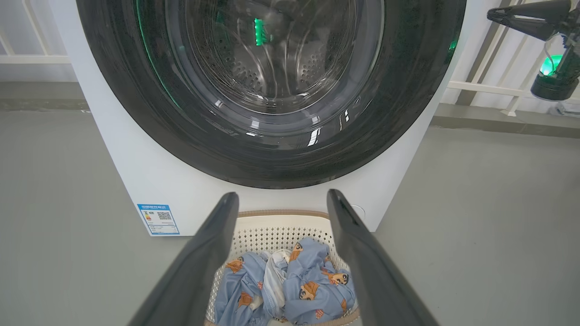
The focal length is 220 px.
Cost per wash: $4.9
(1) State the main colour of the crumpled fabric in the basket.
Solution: Light blue
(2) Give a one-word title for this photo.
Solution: Laundry
(3) Depth-wise, the point at (369,51) or the point at (108,308): which comes first? Tell me briefly.
Solution: Looks like the point at (369,51).
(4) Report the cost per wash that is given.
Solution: $4.9 per wash
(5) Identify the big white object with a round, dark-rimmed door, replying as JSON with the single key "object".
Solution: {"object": "washing machine"}
